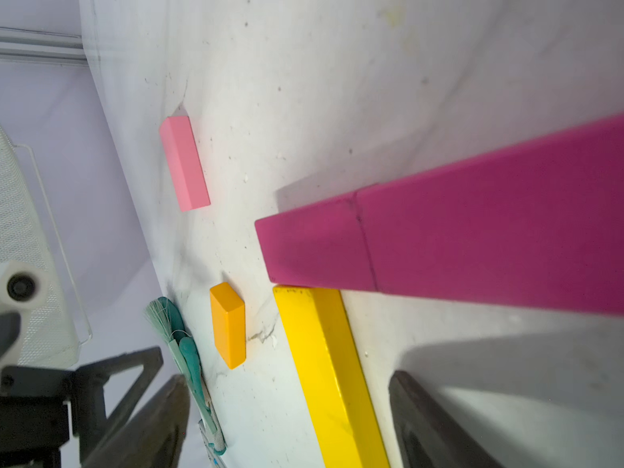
Q1. The pink block near <175, 132>: left or right of the hand?
A1. Left.

Q2. How far does the arm still need to advance before the fingertips are even with the pink block near <175, 132> (millimeters)?
A2. 134 millimetres.

Q3. How far laterally do the gripper fingers have to travel to be aligned with the yellow block near <311, 308> (millimeters)?
A3. 9 millimetres to the right.

Q4. how far forward must the claw go to be level with the yellow block near <311, 308>
Give it in millimeters.
A4. 23 millimetres.

